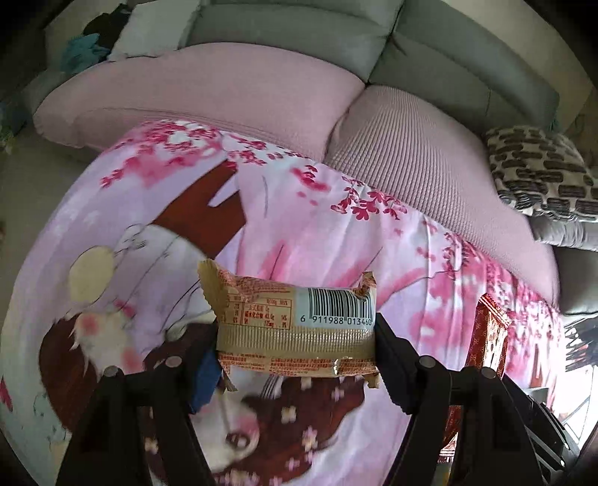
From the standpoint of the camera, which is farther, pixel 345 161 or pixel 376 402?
pixel 345 161

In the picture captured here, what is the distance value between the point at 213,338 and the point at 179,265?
0.110 m

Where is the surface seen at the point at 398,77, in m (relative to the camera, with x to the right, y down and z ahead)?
(0.325, -0.586, 0.521)

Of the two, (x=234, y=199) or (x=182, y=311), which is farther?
(x=234, y=199)

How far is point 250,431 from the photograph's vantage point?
137 mm

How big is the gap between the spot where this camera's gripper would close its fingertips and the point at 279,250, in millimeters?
85

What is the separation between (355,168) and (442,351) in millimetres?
269

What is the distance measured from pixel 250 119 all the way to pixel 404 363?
1.238 ft

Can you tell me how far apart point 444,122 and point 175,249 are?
0.688 m

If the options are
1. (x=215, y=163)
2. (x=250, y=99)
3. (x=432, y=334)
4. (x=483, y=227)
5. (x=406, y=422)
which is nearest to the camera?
(x=406, y=422)

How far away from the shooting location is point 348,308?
3.82 inches

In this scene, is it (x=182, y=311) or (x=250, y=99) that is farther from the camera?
(x=250, y=99)

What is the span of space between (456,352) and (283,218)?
9.30 inches

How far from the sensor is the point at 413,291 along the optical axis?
0.215 meters

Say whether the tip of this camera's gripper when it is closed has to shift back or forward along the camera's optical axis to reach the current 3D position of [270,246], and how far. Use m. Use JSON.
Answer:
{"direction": "forward", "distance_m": 0.072}

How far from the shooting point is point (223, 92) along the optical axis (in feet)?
1.120

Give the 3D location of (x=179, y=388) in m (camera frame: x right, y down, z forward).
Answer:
(-0.040, 0.044, 0.060)

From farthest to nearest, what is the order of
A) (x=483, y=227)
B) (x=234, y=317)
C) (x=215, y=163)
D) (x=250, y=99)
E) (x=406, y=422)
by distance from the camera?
(x=250, y=99) > (x=483, y=227) > (x=215, y=163) > (x=406, y=422) > (x=234, y=317)

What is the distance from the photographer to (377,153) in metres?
0.323

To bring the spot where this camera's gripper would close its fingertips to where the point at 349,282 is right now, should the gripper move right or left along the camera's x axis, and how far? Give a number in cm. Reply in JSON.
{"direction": "right", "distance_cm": 4.7}

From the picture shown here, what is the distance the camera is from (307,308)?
0.308 ft

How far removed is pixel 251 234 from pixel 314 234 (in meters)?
0.060

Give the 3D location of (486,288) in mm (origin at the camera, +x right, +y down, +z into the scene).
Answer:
(264, 43, 239)

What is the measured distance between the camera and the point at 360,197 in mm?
259

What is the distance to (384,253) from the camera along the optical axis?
22.7 cm

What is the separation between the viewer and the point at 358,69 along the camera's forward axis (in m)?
0.552

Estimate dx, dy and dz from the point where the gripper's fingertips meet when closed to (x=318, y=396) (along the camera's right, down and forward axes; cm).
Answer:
(1.7, 7.6, 2.8)
